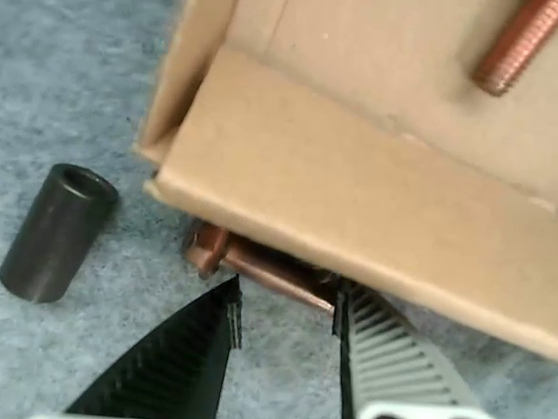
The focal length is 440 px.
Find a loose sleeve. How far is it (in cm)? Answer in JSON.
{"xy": [55, 234], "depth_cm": 10.9}
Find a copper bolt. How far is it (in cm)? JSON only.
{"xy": [248, 264], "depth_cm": 12.2}
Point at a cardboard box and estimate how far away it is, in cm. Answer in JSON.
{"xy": [360, 197], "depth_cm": 8.3}
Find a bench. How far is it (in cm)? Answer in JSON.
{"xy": [38, 80], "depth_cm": 11.1}
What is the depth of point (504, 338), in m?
0.08
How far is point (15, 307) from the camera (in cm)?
13.2
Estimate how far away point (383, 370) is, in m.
0.09
